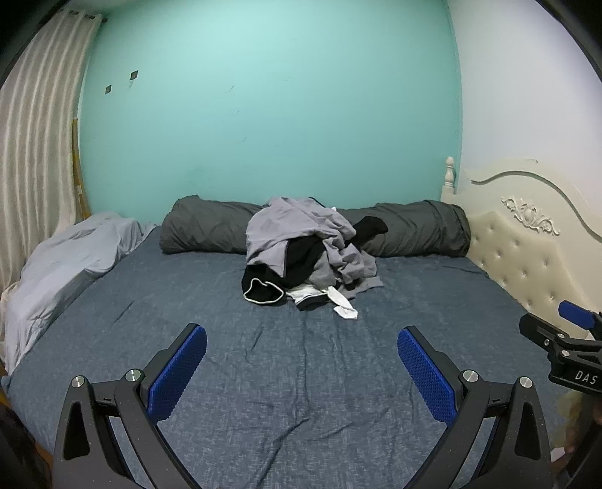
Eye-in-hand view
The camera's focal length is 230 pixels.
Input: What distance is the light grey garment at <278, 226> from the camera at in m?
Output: 0.914 m
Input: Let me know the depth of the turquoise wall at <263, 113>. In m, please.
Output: 1.129 m
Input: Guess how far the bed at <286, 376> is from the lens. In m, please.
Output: 0.539 m
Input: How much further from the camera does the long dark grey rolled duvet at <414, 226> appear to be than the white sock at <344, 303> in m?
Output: 0.322 m
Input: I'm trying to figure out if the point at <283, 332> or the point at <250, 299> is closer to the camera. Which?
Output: The point at <283, 332>
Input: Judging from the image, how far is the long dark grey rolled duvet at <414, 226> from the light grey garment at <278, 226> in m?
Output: 0.726 m
